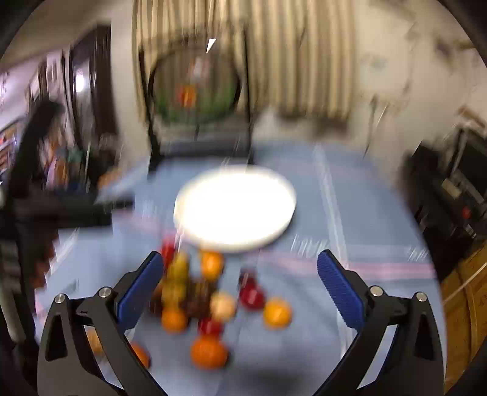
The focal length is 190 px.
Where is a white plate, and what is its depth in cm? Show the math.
Pixel: (234, 208)
Opposite edges: (174, 208), (294, 208)
Span in the image = 294 - 174 = 120 px
Physical span ≈ 25.2 cm
Depth = focal length · physical span / span in the image = 190 · 25.2 / 120 = 39.9 cm
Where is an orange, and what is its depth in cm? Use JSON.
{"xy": [208, 351], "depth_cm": 15.8}
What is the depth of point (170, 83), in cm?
46.3
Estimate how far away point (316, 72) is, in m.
0.732
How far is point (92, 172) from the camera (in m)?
1.410
